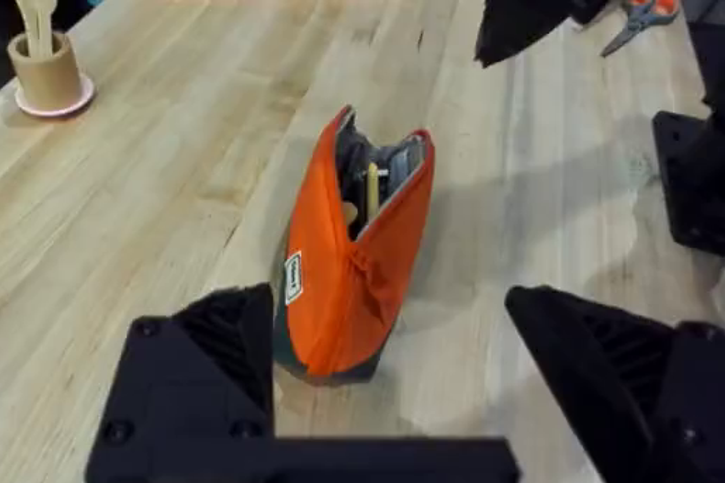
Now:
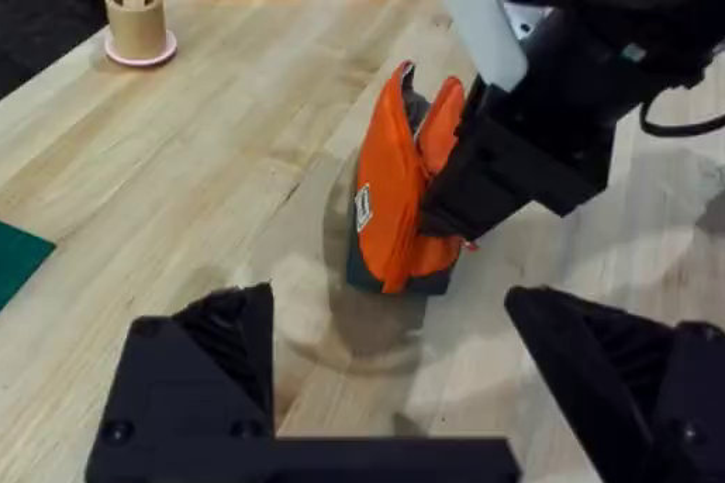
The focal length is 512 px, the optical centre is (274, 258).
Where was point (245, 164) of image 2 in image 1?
[179, 209]
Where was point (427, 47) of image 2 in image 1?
[351, 62]
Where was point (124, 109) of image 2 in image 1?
[43, 165]
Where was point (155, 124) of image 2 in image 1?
[79, 178]
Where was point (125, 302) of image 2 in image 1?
[64, 381]
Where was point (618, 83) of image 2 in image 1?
moved
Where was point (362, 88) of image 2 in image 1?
[292, 113]
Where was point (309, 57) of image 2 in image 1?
[233, 86]
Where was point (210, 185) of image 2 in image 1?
[144, 237]
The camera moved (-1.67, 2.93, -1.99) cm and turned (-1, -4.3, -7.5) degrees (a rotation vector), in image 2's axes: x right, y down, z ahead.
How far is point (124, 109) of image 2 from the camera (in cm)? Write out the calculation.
Same point in image 1: (43, 165)
Lens distortion: small
Without the rotation = (43, 165) rotated by (1, 4.3, 7.5) degrees = (101, 132)
Shift in x = 101 − 124 = -23 px
Pixels from centre = 101 − 274 = -173 px
Depth = (focal length × move right − pixels from centre × move ahead) ÷ shift = (512 × (-1.67) − (-173) × (-1.99)) ÷ (-23) = (-855.04 − 344.27) ÷ (-23) = -1199.31 ÷ (-23) = 52.1 cm
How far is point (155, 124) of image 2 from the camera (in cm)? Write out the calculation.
Same point in image 1: (79, 178)
Lens distortion: small
Without the rotation = (79, 178) rotated by (1, 4.3, 7.5) degrees = (133, 149)
Shift in y = 149 − 124 = 25 px
Pixels from centre = 149 − 258 = -109 px
Depth = (focal length × move down − pixels from centre × move ahead) ÷ shift = (512 × 2.93 − (-109) × (-1.99)) ÷ 25 = (1500.16 − 216.91) ÷ 25 = 1283.25 ÷ 25 = 51.3 cm
